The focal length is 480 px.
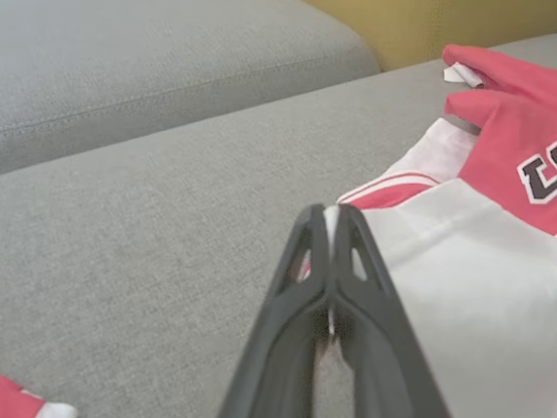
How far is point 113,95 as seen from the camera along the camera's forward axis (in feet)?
1.71

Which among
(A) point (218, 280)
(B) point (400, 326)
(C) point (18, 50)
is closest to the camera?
(B) point (400, 326)

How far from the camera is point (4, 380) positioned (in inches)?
8.02

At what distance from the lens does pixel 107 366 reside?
0.684 ft

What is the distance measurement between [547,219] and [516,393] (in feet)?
0.32

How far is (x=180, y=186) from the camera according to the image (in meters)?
0.31

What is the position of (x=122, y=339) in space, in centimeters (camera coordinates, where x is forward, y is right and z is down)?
(21.8, -6.7, 5.6)

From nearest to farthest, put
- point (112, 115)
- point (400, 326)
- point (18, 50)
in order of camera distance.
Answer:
point (400, 326) → point (112, 115) → point (18, 50)

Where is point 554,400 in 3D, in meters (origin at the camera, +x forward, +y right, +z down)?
(0.138, 0.083, 0.058)

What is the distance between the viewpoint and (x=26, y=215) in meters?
0.30

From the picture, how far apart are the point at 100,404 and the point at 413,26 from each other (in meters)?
0.61

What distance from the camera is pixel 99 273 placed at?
251 mm

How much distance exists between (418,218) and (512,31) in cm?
65.4

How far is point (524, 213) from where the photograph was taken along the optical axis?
0.682 ft

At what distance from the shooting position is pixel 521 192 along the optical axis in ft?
0.69

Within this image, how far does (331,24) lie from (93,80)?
1.102 feet

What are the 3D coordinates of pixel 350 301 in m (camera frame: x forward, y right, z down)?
(0.078, 0.012, 0.015)

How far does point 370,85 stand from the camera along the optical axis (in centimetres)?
43.1

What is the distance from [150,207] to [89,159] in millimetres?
98

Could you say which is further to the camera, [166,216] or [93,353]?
[166,216]

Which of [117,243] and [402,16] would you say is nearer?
[117,243]

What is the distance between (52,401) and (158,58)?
1.449 feet

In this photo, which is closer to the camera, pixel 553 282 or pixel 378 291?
pixel 378 291
